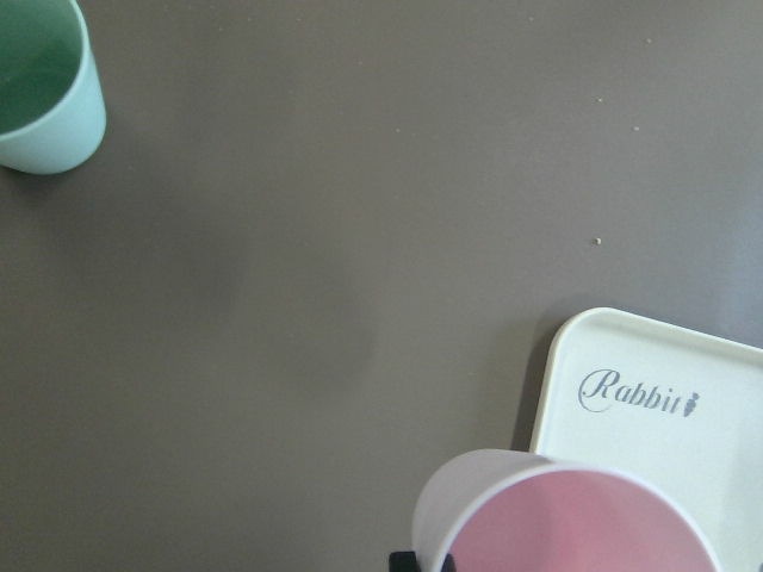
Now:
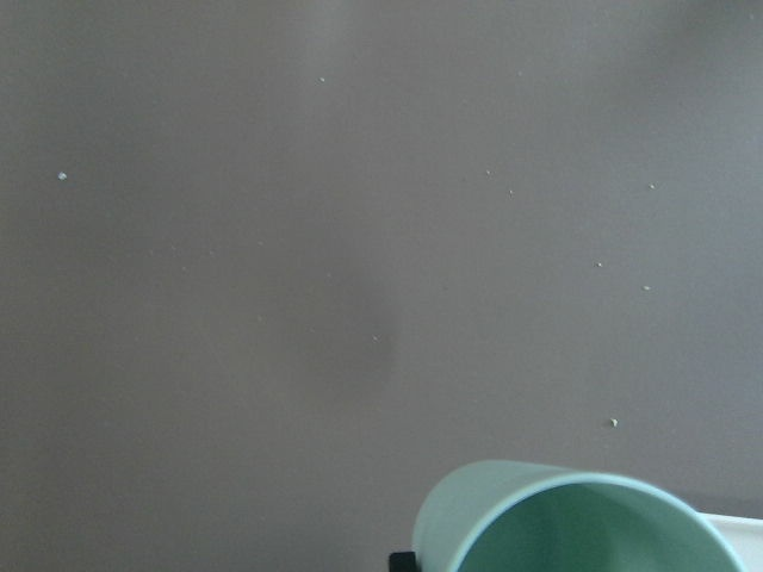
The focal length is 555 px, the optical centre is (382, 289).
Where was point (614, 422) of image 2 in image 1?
[598, 240]
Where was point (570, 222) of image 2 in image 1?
[577, 57]
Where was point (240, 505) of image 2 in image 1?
[257, 262]
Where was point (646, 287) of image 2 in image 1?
[634, 127]
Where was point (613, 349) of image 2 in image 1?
[602, 176]
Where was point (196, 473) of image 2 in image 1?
[216, 225]
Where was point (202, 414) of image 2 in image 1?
[226, 170]
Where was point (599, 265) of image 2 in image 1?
[597, 100]
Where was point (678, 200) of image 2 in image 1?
[667, 58]
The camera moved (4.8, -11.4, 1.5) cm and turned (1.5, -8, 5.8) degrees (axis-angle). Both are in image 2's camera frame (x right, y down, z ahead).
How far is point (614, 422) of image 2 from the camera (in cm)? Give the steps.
Same point in image 1: (598, 240)
Lens distortion: small
Without the rotation = (598, 240) rotated by (-1.5, 8, -5.8) degrees = (686, 225)
Parallax in y = 225 − 422 = -197 px
Pixels from centre = 225 − 289 = -64 px
Depth = (focal length × move down − pixels from centre × move ahead) / parallax = (555 × (-11.4) − (-64) × 1.5) / (-197) = (-6327 − (-96)) / (-197) = -6231 / (-197) = 31.6 cm
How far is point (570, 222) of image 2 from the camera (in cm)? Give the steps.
Same point in image 1: (577, 57)
Lens distortion: small
Without the rotation = (577, 57) rotated by (-1.5, 8, -5.8) degrees = (641, 38)
Parallax in y = 38 − 222 = -184 px
Pixels from centre = 38 − 289 = -251 px
Depth = (focal length × move down − pixels from centre × move ahead) / parallax = (555 × (-11.4) − (-251) × 1.5) / (-184) = (-6327 − (-376.5)) / (-184) = -5950.5 / (-184) = 32.3 cm
